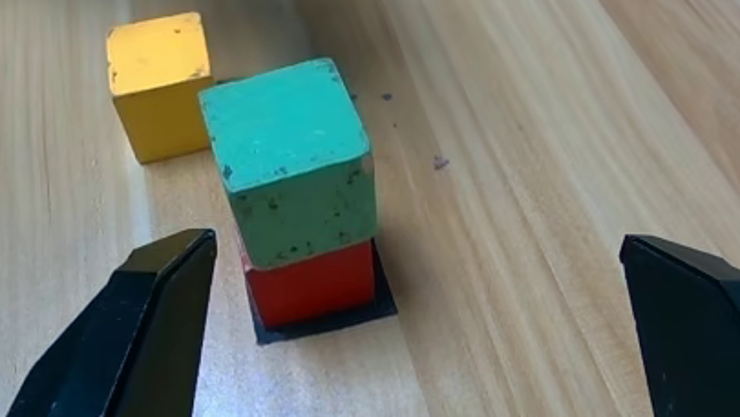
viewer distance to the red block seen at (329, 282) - 0.23 meters.
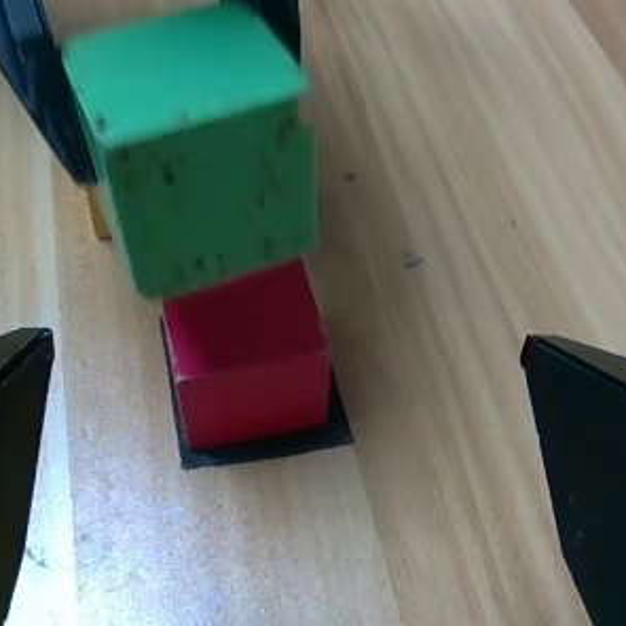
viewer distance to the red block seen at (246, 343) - 0.21 meters.
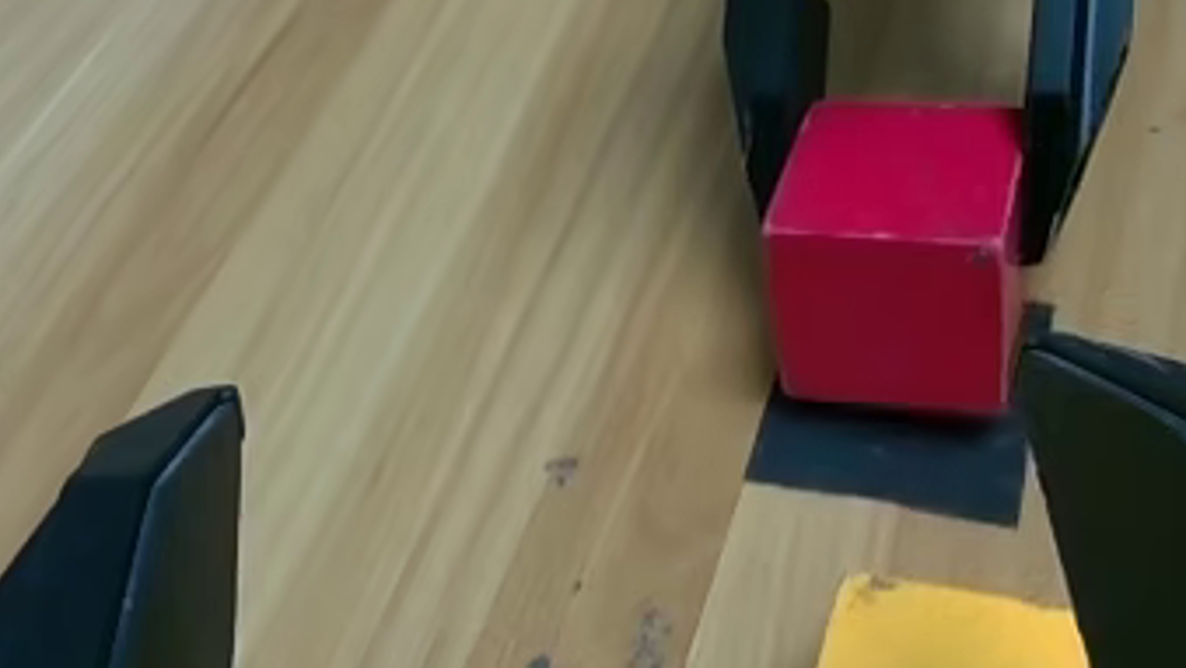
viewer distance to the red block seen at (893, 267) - 0.23 meters.
